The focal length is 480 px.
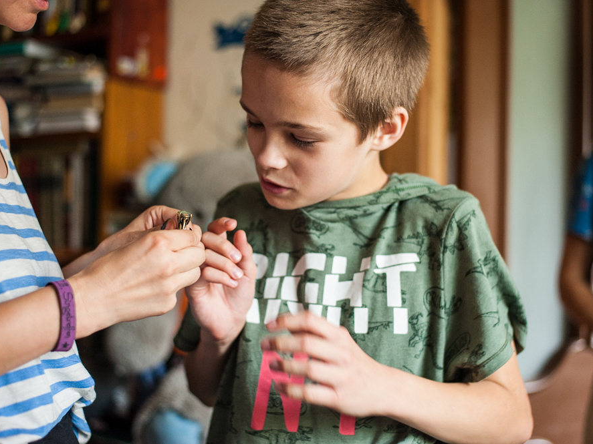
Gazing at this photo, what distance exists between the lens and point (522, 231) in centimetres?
194

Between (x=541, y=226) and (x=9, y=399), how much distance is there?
1971 millimetres

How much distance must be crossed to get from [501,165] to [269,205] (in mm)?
1155

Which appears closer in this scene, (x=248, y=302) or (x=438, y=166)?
(x=248, y=302)

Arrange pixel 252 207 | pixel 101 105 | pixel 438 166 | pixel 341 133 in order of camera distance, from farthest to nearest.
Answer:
pixel 101 105 → pixel 438 166 → pixel 252 207 → pixel 341 133

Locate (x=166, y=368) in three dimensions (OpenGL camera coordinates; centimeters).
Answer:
(-48, -54, -175)

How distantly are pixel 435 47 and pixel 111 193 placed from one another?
4.26 feet

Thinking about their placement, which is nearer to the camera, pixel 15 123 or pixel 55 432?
pixel 55 432

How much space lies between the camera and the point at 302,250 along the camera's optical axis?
804mm

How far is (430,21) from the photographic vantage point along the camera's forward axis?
4.48ft

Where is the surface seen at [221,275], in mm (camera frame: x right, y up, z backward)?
(-109, -78, -696)

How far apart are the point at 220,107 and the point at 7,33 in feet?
3.37

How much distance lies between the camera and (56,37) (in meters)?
1.99

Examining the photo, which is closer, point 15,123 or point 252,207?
point 252,207

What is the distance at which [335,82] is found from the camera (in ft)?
2.29

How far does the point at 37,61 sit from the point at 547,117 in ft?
6.75

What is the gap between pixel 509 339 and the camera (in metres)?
0.68

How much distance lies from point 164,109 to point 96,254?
5.11ft

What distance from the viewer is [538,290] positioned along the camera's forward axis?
6.51 feet

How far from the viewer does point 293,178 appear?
2.40ft

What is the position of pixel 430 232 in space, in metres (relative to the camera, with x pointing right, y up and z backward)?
(0.20, -0.02, -0.74)

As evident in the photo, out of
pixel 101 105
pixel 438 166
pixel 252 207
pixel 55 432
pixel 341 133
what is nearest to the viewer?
pixel 55 432

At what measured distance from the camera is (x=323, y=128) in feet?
2.28
